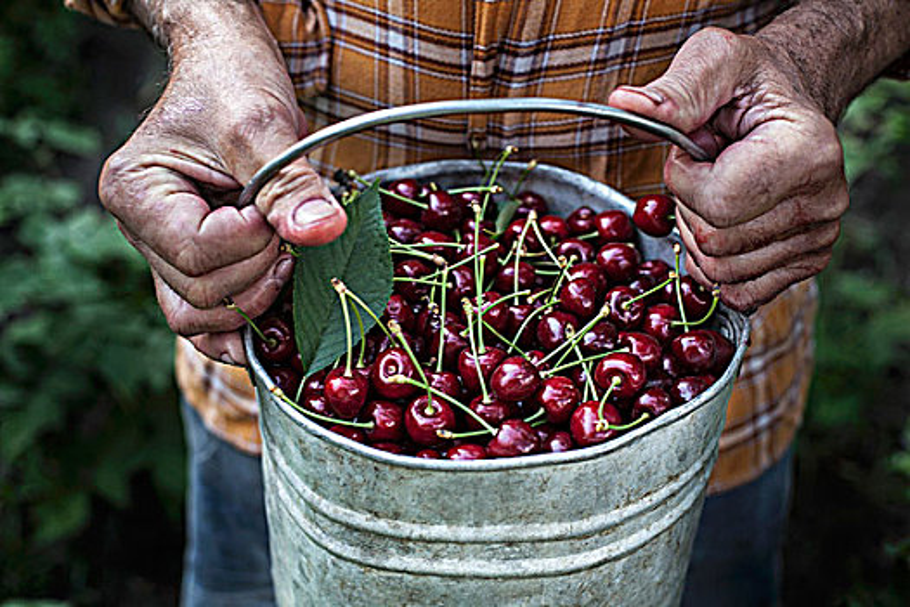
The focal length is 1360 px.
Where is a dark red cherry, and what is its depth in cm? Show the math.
Pixel: (593, 424)
Opposite edges: (572, 434), (617, 411)
Size in pixels = √((617 − 572)² + (434 − 411)²) = 51 px
True size ≈ 2.5 cm
Distance = focal length × true size ÷ size in pixels = 1360 × 2.5 ÷ 51 = 66.7 cm
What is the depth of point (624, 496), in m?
0.658
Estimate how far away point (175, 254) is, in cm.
70.6
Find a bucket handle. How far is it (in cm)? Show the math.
Pixel: (463, 108)
Opposite edges: (255, 174), (699, 146)
Size in pixels = √((699 − 255)² + (174 − 146)²) = 445 px
True size ≈ 20.8 cm
Distance = focal length × true size ÷ size in pixels = 1360 × 20.8 ÷ 445 = 63.6 cm
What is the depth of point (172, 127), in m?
0.743
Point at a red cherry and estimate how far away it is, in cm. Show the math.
Pixel: (513, 439)
Opposite edges: (487, 448), (536, 434)
Size in pixels = √((536 − 487)² + (448 − 434)²) = 51 px
True size ≈ 2.4 cm
Distance = focal length × true size ÷ size in pixels = 1360 × 2.4 ÷ 51 = 64.0 cm
